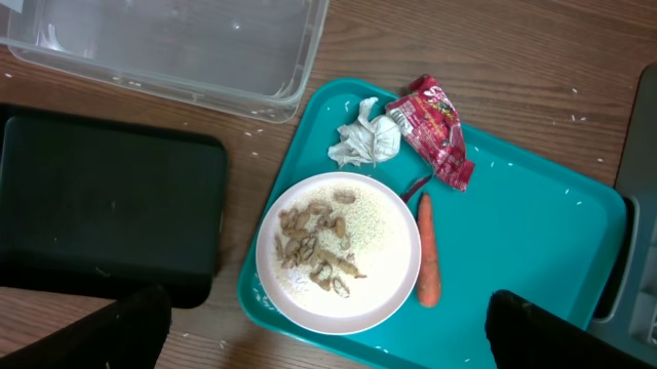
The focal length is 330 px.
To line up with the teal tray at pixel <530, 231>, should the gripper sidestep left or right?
right

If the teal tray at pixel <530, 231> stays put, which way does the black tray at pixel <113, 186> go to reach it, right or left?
right

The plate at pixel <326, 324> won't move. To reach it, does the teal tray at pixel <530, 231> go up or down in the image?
down

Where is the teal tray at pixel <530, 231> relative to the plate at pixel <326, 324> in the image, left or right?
right

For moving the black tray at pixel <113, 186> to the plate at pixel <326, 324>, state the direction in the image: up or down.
down

